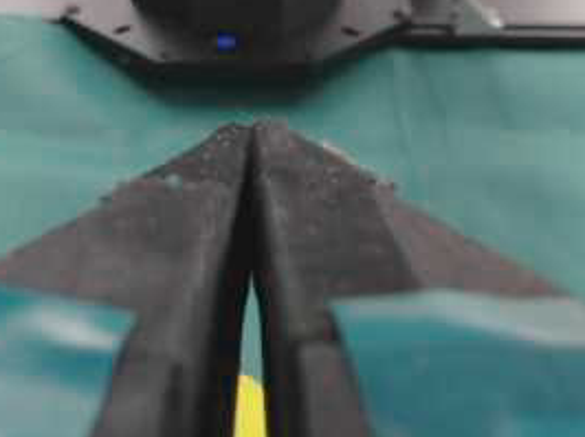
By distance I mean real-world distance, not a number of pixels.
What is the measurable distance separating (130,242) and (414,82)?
70.5 centimetres

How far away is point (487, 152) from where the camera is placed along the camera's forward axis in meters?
0.724

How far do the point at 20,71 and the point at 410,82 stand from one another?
217 mm

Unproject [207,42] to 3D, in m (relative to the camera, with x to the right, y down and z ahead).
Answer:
(-0.047, -0.098, 0.775)

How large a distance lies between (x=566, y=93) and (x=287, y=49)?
6.16 inches

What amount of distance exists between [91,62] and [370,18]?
0.163 metres

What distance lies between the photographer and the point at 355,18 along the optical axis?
80.6 cm

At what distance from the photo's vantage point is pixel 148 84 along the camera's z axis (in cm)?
76.8

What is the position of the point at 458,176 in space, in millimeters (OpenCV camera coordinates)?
(83, -21, 704)

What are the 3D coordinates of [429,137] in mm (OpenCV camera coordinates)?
(72, -43, 734)

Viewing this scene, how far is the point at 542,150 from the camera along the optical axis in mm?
728

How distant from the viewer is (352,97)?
765 mm

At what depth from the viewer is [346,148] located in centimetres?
72.2

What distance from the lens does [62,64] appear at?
0.775 meters

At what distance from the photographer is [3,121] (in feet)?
2.403

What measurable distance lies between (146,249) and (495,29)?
0.749 metres

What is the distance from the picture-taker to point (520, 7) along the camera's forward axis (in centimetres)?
87.7

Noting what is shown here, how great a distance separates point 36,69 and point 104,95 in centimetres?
4.5
